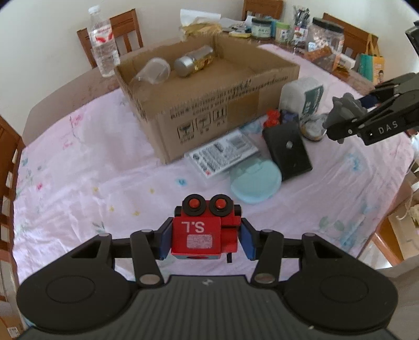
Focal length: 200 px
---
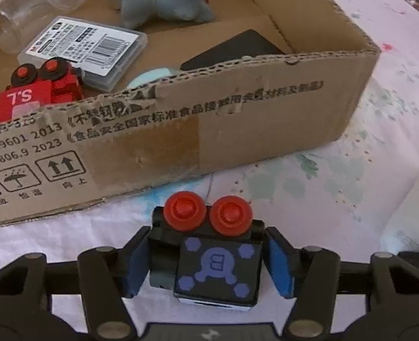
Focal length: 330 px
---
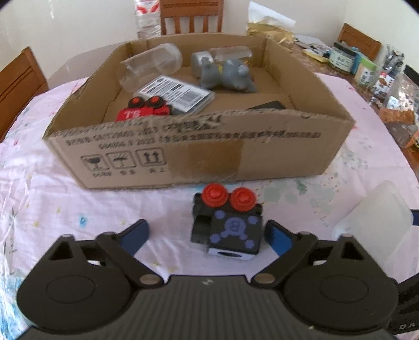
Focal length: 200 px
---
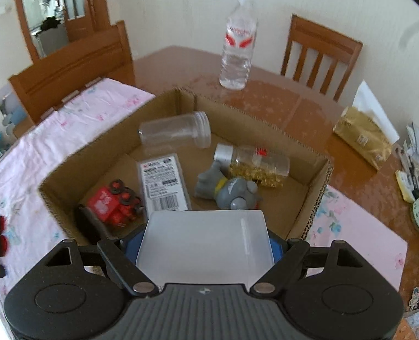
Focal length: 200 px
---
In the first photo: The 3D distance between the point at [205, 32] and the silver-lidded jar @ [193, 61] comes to 11.2 inches.
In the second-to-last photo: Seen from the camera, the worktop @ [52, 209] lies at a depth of 6.0 inches.
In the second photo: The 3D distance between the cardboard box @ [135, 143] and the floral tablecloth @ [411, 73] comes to 10.0 inches.
